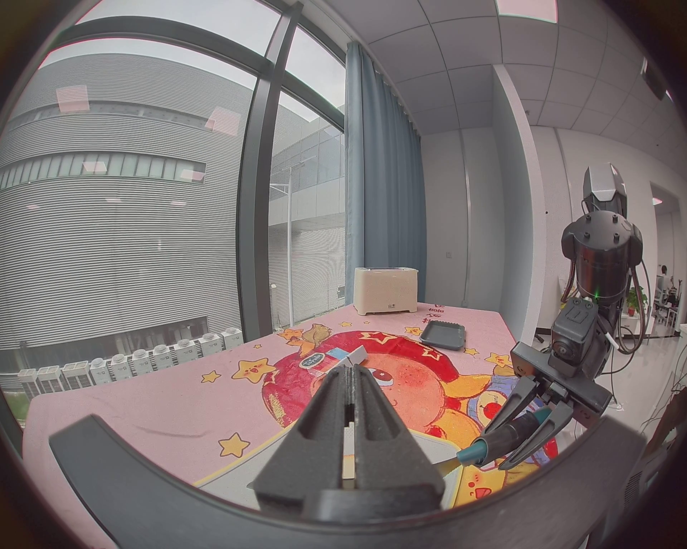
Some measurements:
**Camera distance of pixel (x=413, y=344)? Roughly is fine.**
approximately 43 cm

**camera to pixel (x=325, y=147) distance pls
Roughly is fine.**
approximately 113 cm

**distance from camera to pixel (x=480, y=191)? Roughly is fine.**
approximately 216 cm

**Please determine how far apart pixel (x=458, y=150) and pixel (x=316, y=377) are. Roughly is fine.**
approximately 329 cm

